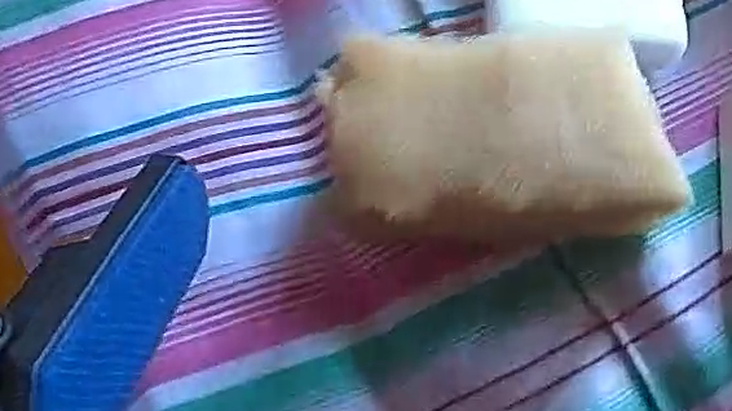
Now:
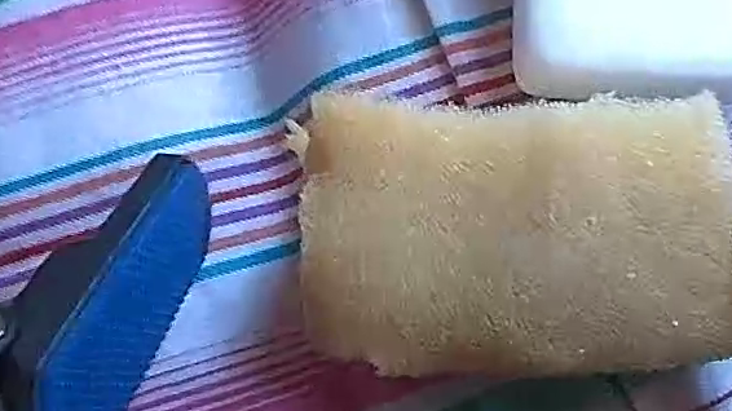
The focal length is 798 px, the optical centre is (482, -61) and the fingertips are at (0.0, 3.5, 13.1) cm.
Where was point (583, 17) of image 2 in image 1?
out of view
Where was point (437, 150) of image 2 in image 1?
[440, 68]
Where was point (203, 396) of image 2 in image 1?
[241, 298]
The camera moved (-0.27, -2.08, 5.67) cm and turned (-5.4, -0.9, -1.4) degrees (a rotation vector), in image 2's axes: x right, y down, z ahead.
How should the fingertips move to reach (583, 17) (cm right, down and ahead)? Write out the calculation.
Match in image 1: out of view, so can't triangulate
Depth ~ 16.6 cm
Right of the camera = (x - centre x) * depth / focal length = (583 - 482) * 16.6 / 798 = 2.1 cm
Down from the camera = (y - centre y) * depth / focal length = (17 - (-61)) * 16.6 / 798 = 1.6 cm
Offset = (right, down, depth) - fingertips = (2.1, 1.6, 16.6) - (0.0, 3.5, 13.1) = (2.1, -1.9, 3.5) cm
Between the fingers? no
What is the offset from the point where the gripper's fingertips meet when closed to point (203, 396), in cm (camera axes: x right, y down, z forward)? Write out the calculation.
Match in image 1: (241, 298)
Lens distortion: too large to triangulate
Depth ~ 13.8 cm
Right of the camera ~ -5.8 cm
Down from the camera ~ 9.4 cm
Offset = (right, down, depth) - fingertips = (-5.8, 9.4, 13.8) - (0.0, 3.5, 13.1) = (-5.8, 5.9, 0.7) cm
Between the fingers? no
